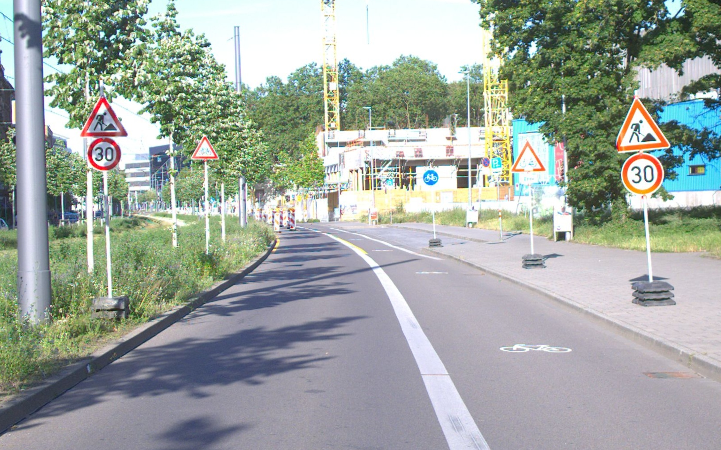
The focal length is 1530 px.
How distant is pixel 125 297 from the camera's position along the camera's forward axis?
21.7m

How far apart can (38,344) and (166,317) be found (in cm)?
494

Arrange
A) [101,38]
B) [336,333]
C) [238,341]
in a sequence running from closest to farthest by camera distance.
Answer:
[238,341]
[336,333]
[101,38]

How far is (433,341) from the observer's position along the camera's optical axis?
58.6 feet

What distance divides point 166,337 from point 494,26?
42462 mm

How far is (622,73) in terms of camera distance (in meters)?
52.8

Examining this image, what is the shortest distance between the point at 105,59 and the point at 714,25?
27192mm

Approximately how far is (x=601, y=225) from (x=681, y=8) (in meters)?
8.88

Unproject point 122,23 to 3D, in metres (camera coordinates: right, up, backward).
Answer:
(-3.62, 3.06, -23.38)

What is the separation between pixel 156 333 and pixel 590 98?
3982 centimetres

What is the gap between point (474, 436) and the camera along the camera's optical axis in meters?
10.4

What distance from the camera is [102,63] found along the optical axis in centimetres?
2306

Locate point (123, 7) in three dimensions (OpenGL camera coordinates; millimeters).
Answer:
(-3576, 3254, -23122)

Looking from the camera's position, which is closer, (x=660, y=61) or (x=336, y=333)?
(x=336, y=333)

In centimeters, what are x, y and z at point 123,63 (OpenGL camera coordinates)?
(-365, 247, -2362)

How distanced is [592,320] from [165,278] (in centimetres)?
672

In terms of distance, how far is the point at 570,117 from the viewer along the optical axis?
53.4 m

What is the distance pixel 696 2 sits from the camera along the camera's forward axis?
46.8 metres

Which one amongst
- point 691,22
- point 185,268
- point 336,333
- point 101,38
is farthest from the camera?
point 691,22

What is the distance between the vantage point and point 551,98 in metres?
54.8

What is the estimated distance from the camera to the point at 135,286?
71.7 ft

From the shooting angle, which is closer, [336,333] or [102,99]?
[336,333]

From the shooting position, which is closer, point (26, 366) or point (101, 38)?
point (26, 366)
